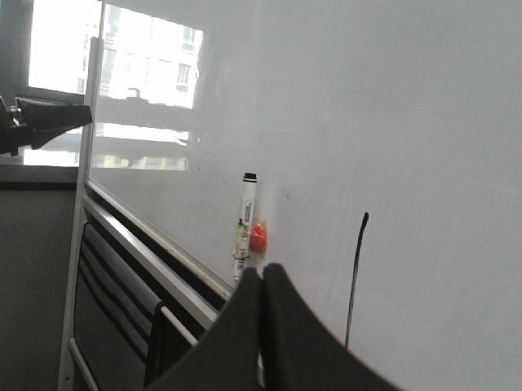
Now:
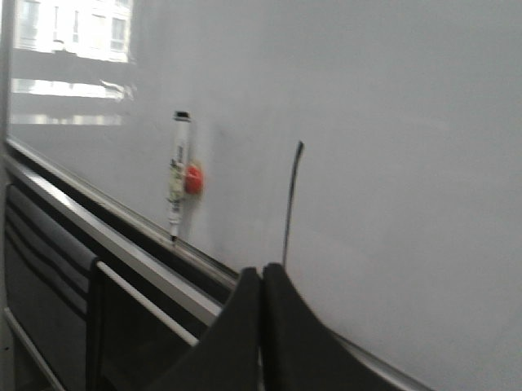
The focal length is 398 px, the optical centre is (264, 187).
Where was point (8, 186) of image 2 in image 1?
[85, 224]
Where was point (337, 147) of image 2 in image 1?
[406, 222]
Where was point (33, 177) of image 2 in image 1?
[108, 219]
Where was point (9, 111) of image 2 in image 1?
[90, 155]
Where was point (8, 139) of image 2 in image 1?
[88, 181]
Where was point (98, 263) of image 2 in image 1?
[162, 308]
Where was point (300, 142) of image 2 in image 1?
[365, 213]
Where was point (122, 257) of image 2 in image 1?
[185, 304]
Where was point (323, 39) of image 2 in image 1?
[393, 116]
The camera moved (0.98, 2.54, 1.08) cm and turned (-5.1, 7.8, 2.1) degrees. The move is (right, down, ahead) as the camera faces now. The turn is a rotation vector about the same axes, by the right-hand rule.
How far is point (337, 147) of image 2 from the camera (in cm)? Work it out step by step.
In image 1: (406, 222)
Lens distortion: small
Corrected for the turn = (406, 222) rotated by (5.1, -7.8, -2.1) degrees = (348, 182)
Disparity in y = 182 - 147 = 35 px
Pixels from centre = 182 - 187 = -5 px
Depth = (focal length * move down - pixels from centre * move ahead) / disparity = (398 * 2.54 - (-5) * 1.08) / 35 = (1010.92 - (-5.4)) / 35 = 1016.32 / 35 = 29.0 cm
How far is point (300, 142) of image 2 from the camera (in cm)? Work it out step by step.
In image 1: (365, 213)
Lens distortion: small
Corrected for the turn = (365, 213) rotated by (5.1, -7.8, -2.1) degrees = (309, 175)
Disparity in y = 175 - 142 = 33 px
Pixels from centre = 175 - 187 = -12 px
Depth = (focal length * move down - pixels from centre * move ahead) / disparity = (398 * 2.54 - (-12) * 1.08) / 33 = (1010.92 - (-12.96)) / 33 = 1023.88 / 33 = 31.0 cm
